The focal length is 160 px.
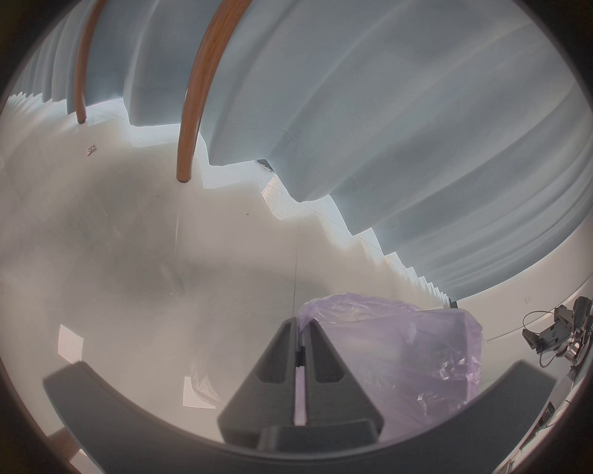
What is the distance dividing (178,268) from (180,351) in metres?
0.112

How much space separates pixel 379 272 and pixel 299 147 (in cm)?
48.7

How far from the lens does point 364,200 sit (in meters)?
0.394

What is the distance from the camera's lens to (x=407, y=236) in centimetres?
47.2

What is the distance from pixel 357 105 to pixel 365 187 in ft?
0.705

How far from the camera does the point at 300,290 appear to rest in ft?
0.991

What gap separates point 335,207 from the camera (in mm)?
526

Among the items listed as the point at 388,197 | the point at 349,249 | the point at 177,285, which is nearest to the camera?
the point at 177,285

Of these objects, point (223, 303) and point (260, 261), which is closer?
point (223, 303)

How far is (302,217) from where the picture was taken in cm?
40.2

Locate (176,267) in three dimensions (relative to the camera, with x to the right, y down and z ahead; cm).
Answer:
(-16.9, 4.2, 19.0)

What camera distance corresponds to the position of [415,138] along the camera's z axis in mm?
269

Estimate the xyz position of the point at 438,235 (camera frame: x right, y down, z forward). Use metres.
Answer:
(0.499, -0.008, 0.450)

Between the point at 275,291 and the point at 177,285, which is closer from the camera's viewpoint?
the point at 177,285

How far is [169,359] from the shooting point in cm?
13.3

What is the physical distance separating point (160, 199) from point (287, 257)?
0.254 m

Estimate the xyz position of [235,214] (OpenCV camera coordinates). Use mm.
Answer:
(-116, -43, 288)

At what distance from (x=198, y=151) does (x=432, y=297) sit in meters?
1.342

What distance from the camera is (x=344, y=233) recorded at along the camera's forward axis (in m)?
0.495

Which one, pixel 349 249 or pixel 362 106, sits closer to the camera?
pixel 362 106

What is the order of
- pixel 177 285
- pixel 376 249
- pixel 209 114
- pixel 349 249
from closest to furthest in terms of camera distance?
pixel 177 285
pixel 209 114
pixel 349 249
pixel 376 249

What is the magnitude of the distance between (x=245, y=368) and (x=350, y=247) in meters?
0.413

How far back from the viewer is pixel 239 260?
0.255m
